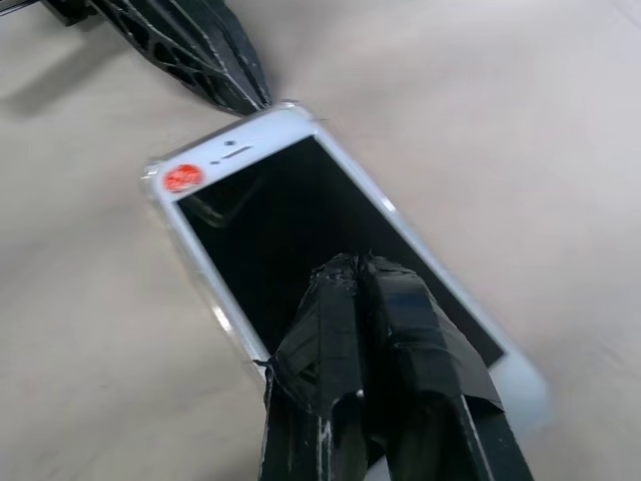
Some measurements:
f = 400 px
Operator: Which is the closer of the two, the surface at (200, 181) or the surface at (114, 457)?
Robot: the surface at (114, 457)
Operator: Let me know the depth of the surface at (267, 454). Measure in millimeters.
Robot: 54mm
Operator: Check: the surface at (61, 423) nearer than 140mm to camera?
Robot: yes
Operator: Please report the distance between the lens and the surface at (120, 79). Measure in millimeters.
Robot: 141mm
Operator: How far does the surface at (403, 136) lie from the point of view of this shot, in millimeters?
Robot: 136mm
